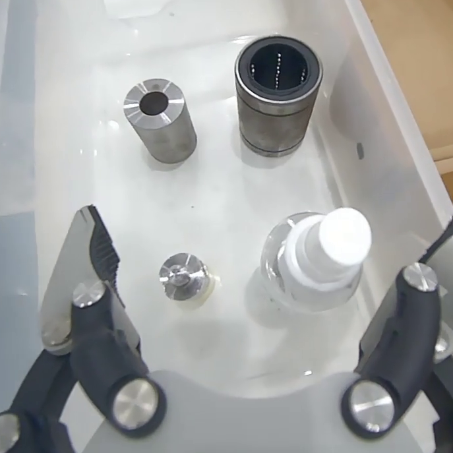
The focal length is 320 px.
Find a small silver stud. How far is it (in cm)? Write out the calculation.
Position in the image: (184, 274)
Edge pixels: (166, 295), (204, 265)
Apparent span = √((204 - 166)² + (295 - 265)²) = 48 px
Actual span ≈ 2.4 cm
Distance = focal length × actual span / apparent span = 320 × 2.4 / 48 = 16.0 cm
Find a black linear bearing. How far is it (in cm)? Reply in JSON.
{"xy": [277, 94], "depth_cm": 17.6}
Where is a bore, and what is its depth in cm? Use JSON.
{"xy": [154, 103], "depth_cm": 19.9}
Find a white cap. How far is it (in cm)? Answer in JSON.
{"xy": [325, 262], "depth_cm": 8.3}
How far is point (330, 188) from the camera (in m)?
0.234
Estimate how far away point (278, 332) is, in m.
0.200
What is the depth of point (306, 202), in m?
0.230
